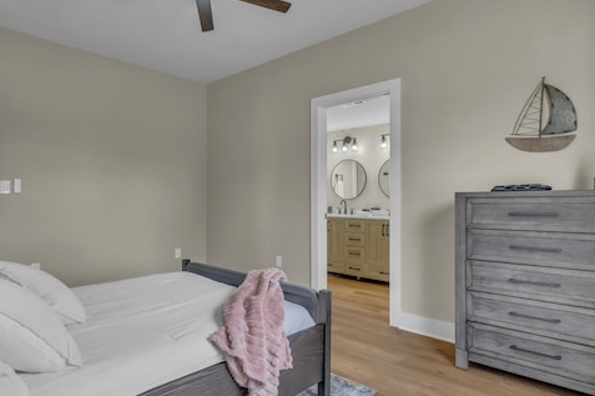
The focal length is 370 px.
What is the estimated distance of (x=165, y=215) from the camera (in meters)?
4.48

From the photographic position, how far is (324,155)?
3.88 meters

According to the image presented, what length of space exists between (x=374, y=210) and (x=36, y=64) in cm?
497

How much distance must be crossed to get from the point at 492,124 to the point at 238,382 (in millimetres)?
2477

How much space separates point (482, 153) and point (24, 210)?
4.00 m

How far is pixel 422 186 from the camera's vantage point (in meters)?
3.14

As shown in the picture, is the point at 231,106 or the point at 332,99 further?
the point at 231,106

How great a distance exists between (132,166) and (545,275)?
3.93m

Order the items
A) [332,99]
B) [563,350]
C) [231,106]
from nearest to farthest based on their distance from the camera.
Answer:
[563,350]
[332,99]
[231,106]

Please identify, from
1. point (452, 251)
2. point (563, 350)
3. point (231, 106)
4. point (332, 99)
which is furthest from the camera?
point (231, 106)

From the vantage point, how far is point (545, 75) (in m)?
2.65

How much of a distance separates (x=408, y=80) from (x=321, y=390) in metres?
2.51

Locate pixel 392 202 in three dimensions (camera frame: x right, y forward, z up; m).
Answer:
(0.79, 3.26, -0.05)

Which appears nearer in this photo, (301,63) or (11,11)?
(11,11)

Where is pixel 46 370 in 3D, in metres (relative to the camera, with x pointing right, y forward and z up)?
(-0.81, 1.10, -0.56)

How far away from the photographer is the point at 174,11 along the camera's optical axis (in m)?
3.13

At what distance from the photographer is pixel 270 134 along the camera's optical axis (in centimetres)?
429

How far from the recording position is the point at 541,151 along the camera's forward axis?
8.69ft

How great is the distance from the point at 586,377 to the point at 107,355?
2403 mm

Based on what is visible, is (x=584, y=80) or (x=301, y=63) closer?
(x=584, y=80)

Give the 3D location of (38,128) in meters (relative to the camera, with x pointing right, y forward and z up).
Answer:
(-2.54, 3.45, 0.68)

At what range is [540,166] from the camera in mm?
2642

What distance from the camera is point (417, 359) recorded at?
2.63 meters
